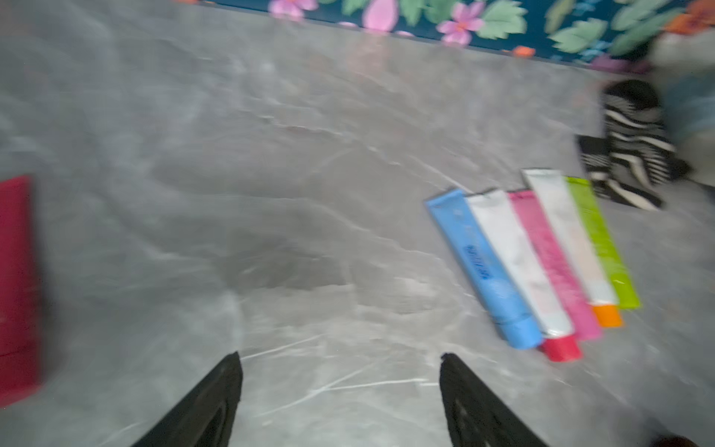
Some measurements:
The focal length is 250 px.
If the camera were level and pointing due north, would the blue tube near column 512, row 317 be toward the west or east?
east

As the wrist camera sees it, which direction, left or right, brings the gripper toward contact with the pink tube near column 525, row 202?
right

If the image were displayed upside down on a monitor, which of the green tube near column 579, row 185 or the blue tube near column 512, row 317 would a viewer see further down the screen?
the green tube

If the picture stays fixed, which way must the frame move to put the green tube near column 579, row 185 in the centre, left or right?
right

Suppose the picture is drawn on a screen starting at its top row. Which shows up first, the blue tube near column 512, row 317 or the pink tube near column 525, row 202?
the pink tube

